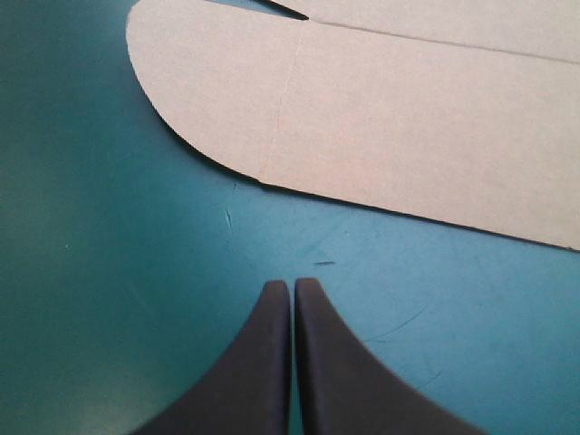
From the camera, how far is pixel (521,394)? 7.3 in
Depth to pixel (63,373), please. 7.8 in
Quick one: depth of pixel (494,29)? 9.5 in
